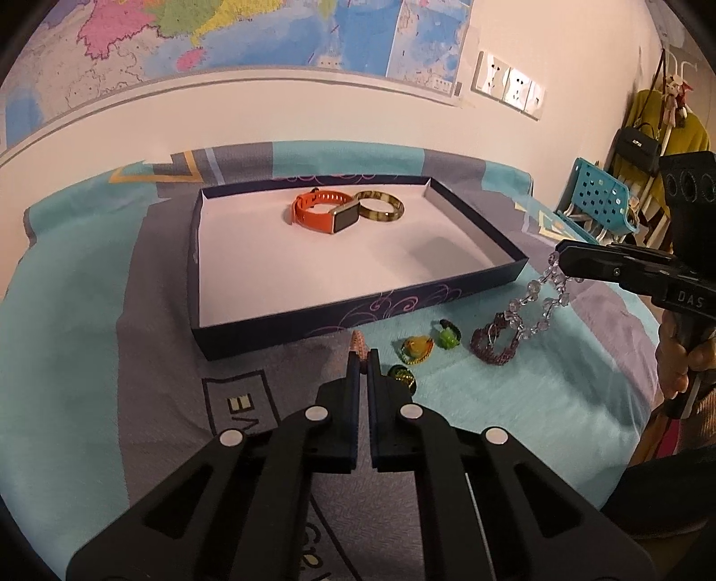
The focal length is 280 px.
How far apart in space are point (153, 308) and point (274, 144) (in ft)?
0.887

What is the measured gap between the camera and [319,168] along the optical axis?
0.369 metres

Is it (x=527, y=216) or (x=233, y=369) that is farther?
(x=527, y=216)

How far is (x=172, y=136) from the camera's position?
0.258m

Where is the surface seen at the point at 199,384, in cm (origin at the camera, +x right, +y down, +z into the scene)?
(-9.5, 5.6, 13.5)

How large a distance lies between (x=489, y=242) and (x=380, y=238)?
0.129 m

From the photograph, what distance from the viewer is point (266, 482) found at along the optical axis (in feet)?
0.166

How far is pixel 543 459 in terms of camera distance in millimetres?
129

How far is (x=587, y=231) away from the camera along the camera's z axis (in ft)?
2.237

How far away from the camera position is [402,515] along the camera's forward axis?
0.341 ft

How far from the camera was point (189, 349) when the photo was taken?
0.148 m

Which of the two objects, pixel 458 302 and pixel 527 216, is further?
pixel 527 216

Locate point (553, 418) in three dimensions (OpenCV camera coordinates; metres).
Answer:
(0.147, 0.098, 0.153)

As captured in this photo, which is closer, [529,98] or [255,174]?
[255,174]

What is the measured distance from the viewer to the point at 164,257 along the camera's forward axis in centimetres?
19.8

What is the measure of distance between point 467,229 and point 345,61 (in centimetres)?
28.7

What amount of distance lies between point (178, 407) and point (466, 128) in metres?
0.578

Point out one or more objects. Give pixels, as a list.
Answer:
- clear crystal bead bracelet (543, 296)
- green ring (447, 335)
- blue basket (595, 196)
- purple bracelet (497, 342)
- yellow ring (418, 349)
- mottled bangle (383, 209)
